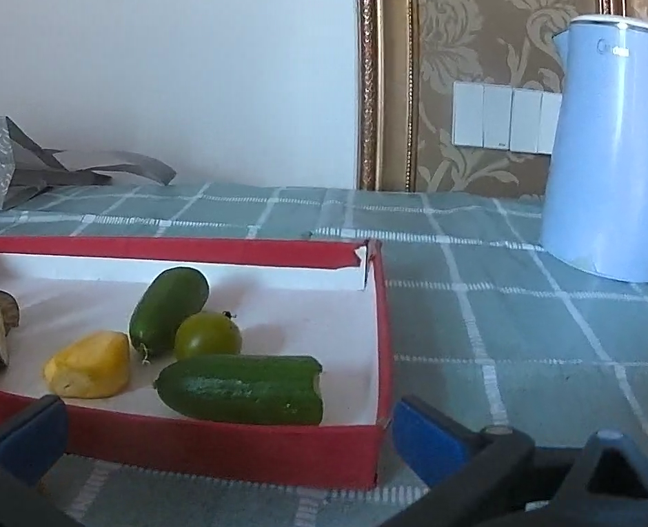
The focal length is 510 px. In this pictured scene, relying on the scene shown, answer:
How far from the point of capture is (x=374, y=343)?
0.942 ft

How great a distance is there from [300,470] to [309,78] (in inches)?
26.51

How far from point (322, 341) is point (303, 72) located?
0.566 m

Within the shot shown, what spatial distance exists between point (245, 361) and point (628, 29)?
42.5cm

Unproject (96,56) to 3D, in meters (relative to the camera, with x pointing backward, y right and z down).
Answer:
(-0.749, -0.366, -0.351)

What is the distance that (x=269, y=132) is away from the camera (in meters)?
0.788

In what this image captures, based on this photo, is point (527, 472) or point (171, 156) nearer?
point (527, 472)

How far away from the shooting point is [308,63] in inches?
29.43

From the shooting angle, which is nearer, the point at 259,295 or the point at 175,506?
the point at 175,506

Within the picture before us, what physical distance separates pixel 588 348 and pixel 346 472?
0.206 metres

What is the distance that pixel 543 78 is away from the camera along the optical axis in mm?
656

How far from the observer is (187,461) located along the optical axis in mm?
189

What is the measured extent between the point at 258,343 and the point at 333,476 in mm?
118

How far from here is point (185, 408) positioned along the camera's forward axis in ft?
0.711

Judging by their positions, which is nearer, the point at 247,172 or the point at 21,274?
the point at 21,274

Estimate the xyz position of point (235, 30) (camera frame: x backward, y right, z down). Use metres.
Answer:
(-0.733, -0.126, -0.362)

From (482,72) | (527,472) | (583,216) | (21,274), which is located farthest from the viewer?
(482,72)

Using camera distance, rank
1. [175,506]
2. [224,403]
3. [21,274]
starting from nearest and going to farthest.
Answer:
[175,506]
[224,403]
[21,274]

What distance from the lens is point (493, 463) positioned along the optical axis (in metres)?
0.080

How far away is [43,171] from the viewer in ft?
1.958

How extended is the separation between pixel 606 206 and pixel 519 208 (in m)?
0.182

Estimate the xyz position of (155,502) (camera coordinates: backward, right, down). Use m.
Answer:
(-0.180, -0.064, 0.095)

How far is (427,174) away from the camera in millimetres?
713
